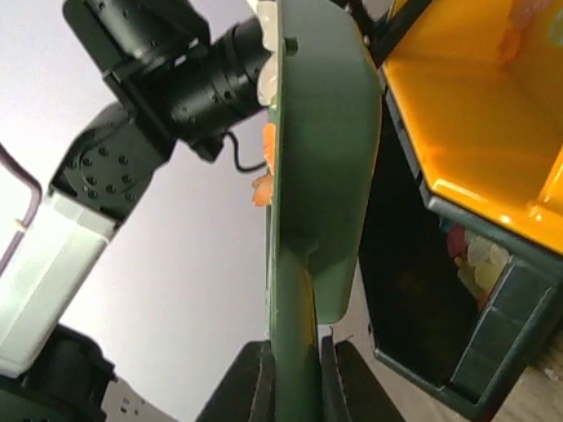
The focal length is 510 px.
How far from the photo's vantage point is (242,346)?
2.830 ft

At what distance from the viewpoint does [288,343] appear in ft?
0.287

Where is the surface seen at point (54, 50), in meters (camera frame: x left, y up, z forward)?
(0.348, 0.246, 0.764)

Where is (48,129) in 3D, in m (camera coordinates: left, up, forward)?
(0.363, 0.127, 0.781)

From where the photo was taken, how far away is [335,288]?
0.128m

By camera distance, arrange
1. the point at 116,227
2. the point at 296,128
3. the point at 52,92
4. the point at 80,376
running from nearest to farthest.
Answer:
the point at 296,128 < the point at 116,227 < the point at 80,376 < the point at 52,92

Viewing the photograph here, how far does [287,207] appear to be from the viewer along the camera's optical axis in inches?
4.36

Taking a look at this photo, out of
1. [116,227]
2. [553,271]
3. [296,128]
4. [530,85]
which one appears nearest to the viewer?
[296,128]

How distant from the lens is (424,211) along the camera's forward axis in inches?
14.41

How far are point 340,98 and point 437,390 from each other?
0.214 meters

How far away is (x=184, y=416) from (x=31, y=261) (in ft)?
1.921

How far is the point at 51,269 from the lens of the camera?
0.377m

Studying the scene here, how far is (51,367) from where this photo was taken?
44.5 cm

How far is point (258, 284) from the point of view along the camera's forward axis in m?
0.847

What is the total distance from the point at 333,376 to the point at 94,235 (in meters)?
0.321

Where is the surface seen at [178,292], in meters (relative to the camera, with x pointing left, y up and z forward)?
(0.168, -0.133, 0.836)

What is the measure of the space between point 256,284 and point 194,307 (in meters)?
0.109

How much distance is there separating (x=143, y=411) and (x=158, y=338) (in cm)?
34.8

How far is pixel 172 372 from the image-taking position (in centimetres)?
85.8

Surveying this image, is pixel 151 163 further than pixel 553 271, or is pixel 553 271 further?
pixel 151 163

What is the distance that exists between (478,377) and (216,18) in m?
0.688

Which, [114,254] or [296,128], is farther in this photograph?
[114,254]

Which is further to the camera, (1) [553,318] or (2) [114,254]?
(2) [114,254]
